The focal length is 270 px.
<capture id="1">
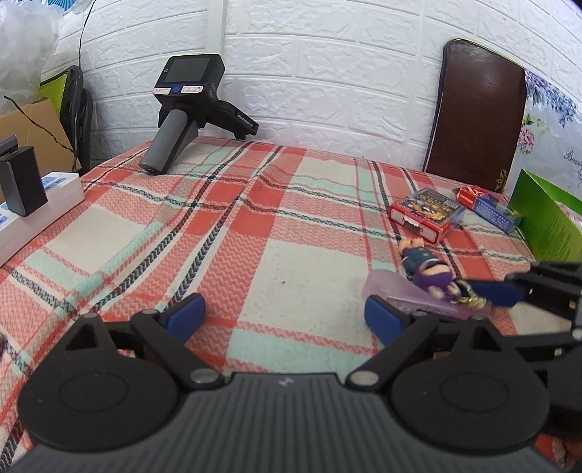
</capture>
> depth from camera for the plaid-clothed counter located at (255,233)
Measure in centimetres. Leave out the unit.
21.2
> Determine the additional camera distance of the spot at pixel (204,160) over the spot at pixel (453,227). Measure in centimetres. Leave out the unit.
9.4
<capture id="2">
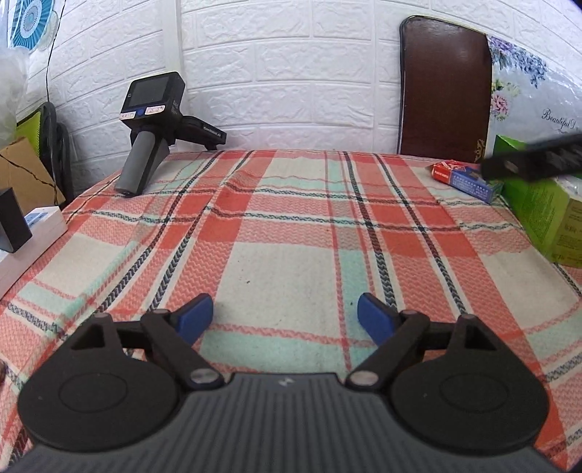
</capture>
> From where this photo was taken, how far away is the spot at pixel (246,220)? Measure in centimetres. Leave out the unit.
23.7
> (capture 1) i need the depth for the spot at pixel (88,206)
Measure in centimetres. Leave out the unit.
22.7
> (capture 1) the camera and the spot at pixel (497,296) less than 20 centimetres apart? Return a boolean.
true
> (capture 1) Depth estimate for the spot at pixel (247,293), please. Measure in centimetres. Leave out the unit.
16.1
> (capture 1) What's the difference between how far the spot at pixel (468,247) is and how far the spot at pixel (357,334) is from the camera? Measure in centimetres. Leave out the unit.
8.2
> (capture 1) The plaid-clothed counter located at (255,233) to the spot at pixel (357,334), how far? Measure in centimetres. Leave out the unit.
11.1
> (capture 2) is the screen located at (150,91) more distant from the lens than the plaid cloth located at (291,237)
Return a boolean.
true
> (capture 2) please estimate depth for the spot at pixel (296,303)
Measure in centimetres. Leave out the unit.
15.9
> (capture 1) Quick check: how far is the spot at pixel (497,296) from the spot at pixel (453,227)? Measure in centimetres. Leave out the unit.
12.6
